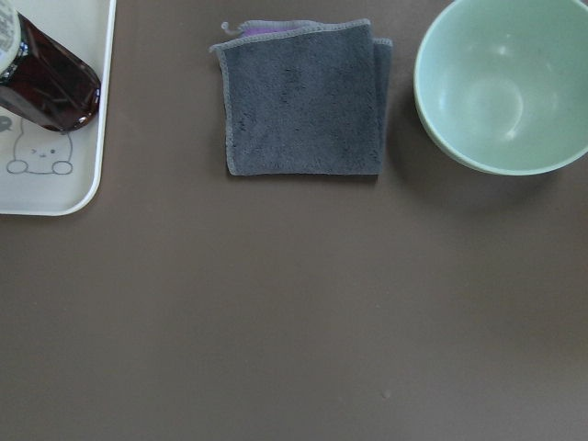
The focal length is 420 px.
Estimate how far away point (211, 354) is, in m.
0.337
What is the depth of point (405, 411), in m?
0.321
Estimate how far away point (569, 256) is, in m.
0.321
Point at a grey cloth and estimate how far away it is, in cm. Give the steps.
Location: (303, 102)
Endpoints: (223, 97), (385, 97)
Size in the image = 385 − 223 = 162 px
Real size ≈ 13.2 cm
Distance = focal length × real size / size in the image = 420 × 13.2 / 162 = 34.2 cm
